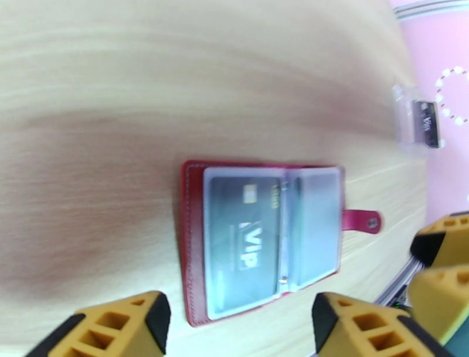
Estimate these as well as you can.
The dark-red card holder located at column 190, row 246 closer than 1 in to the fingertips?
no

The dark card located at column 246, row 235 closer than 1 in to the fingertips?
no

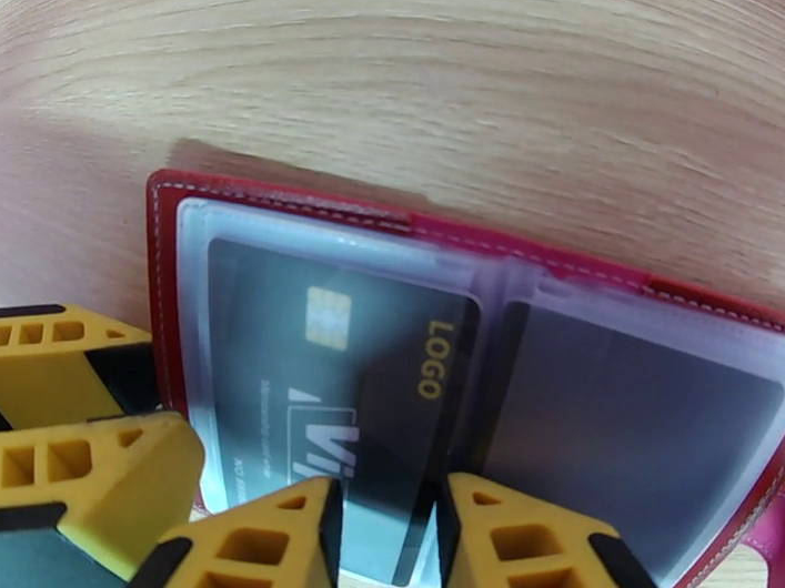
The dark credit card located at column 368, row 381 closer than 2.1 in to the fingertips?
yes

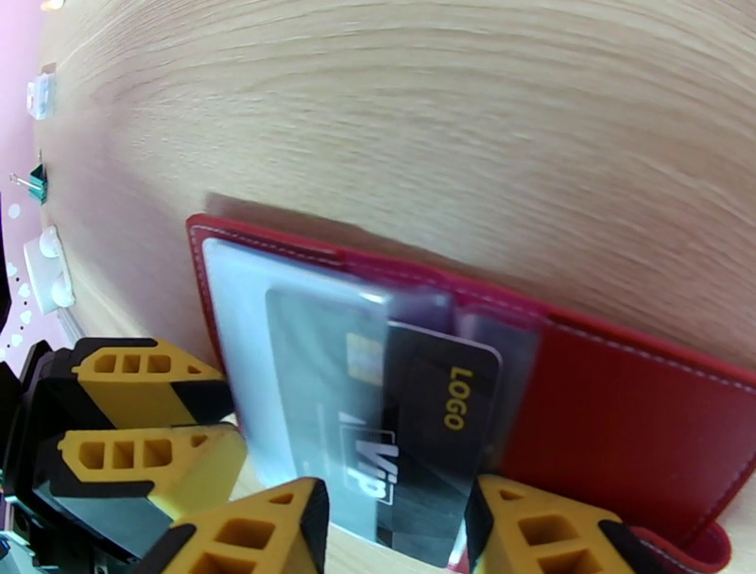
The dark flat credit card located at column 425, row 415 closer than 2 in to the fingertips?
yes

